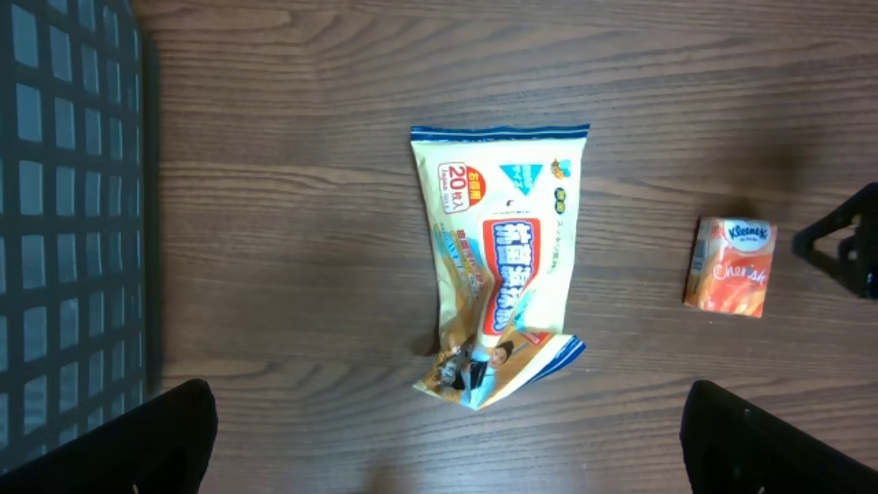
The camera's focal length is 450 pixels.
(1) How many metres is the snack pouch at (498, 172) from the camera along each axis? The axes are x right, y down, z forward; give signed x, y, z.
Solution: 0.043, -0.056, 0.327
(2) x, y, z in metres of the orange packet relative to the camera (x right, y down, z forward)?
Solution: 0.222, 0.016, 0.338
